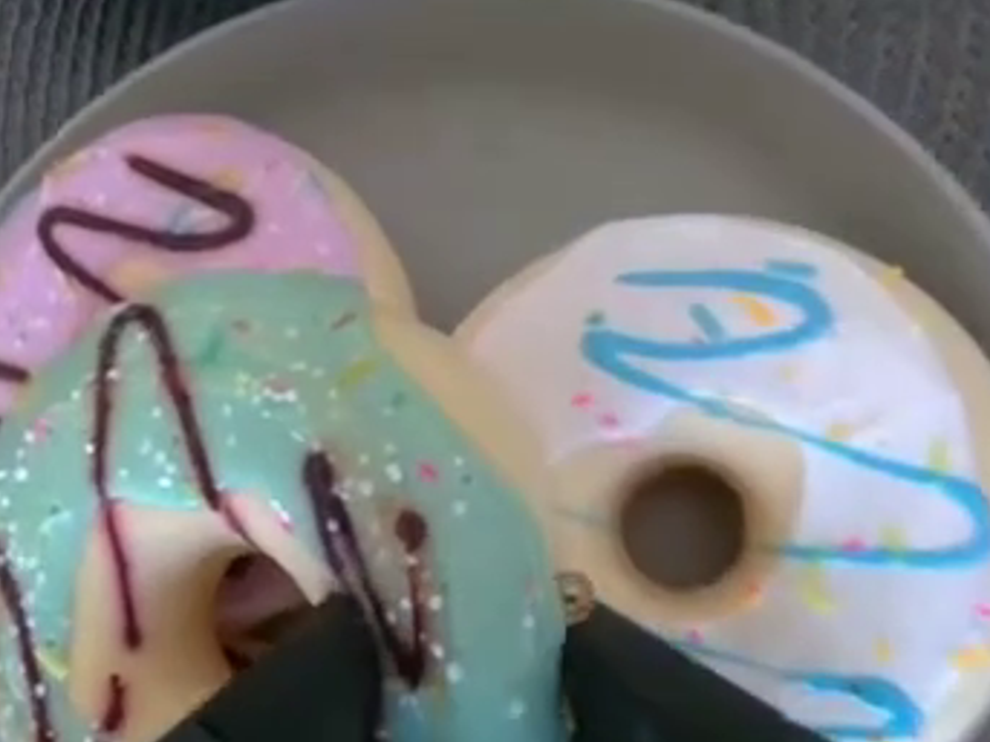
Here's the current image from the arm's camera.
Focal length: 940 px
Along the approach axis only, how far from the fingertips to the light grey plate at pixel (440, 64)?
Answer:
68 millimetres.
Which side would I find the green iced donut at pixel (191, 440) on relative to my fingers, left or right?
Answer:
Left.
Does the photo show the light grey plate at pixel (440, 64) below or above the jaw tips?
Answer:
Above.
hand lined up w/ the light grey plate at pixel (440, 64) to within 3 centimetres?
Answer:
No.
